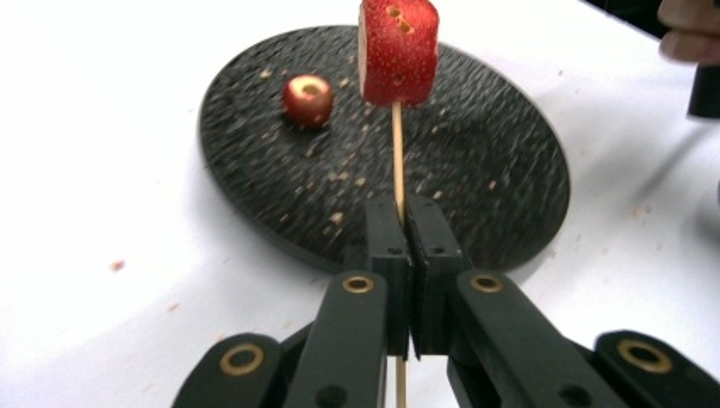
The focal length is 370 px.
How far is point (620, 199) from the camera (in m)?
0.236
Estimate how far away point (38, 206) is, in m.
0.168
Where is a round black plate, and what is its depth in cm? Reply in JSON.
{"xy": [298, 177], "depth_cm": 18.6}
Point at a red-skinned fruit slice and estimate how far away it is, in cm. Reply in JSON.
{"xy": [398, 21], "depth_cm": 7.8}
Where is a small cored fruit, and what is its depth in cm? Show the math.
Location: (308, 97)
Opposite edges: (308, 75), (308, 126)
Span in pixels = 126 - 75 = 51 px
Real span ≈ 3.0 cm
Distance = focal length · real span / span in pixels = 370 · 3.0 / 51 = 21.8 cm
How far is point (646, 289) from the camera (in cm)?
19.5
